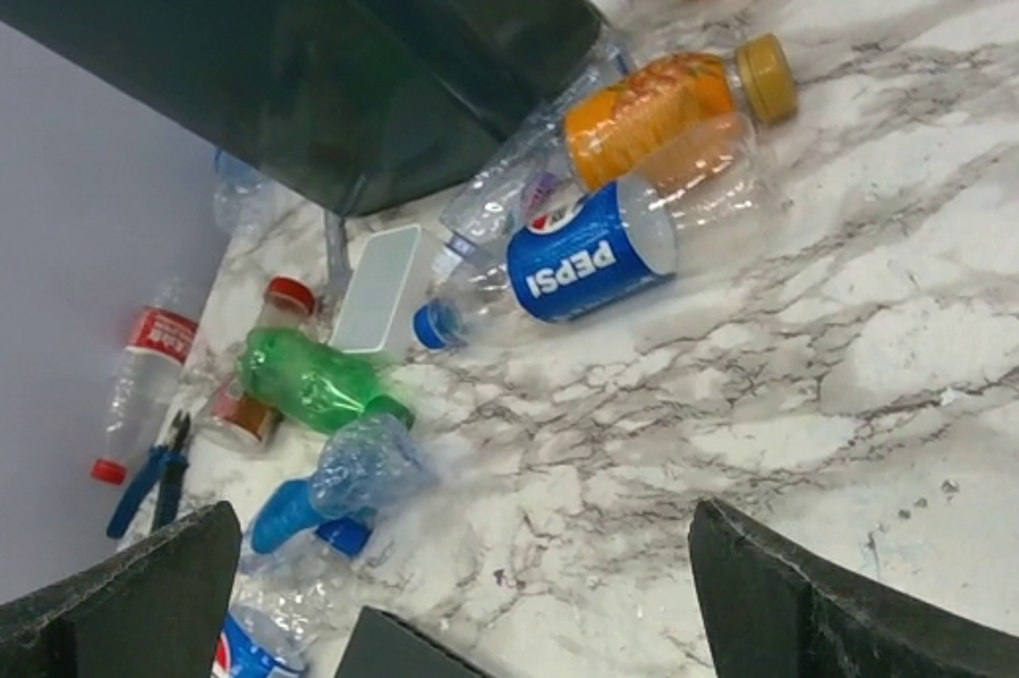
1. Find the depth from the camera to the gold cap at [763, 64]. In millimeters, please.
I'd estimate 376 mm.
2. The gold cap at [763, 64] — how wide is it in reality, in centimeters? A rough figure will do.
2 cm wide.
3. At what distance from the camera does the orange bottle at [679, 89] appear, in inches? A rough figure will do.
It's 15 in away.
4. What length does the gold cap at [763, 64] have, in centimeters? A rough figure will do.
4 cm, roughly.
